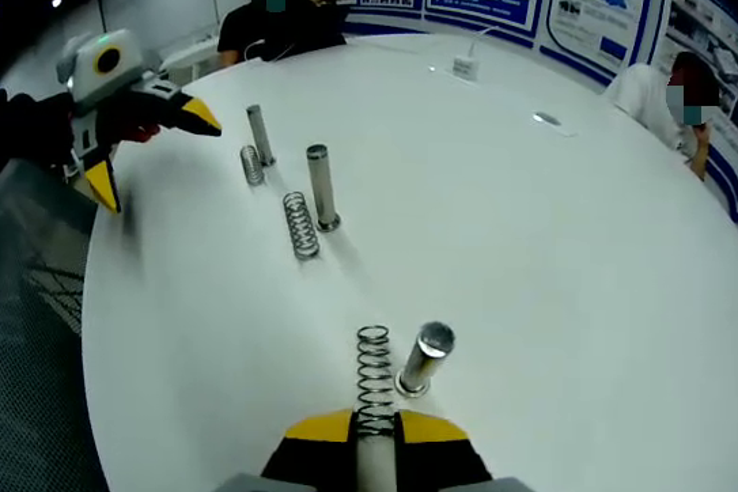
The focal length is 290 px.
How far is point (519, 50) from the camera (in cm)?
149.7
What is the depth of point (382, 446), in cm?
11.2
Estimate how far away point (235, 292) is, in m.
0.155
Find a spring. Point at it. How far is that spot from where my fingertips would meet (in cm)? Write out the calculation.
Where the fingertips would meet: at (385, 408), depth ≈ 12.5 cm
Spring: at (374, 343), depth ≈ 14.0 cm
Ahead = object depth - fingertip depth = 14.0 - 12.5 = 1.5 cm
Right of the fingertips ≈ -0.5 cm
Down from the fingertips ≈ -2.9 cm
Distance = √(ahead² + right² + down²) = √(1.5² + (-0.5)² + (-2.9)²) = 3.3 cm
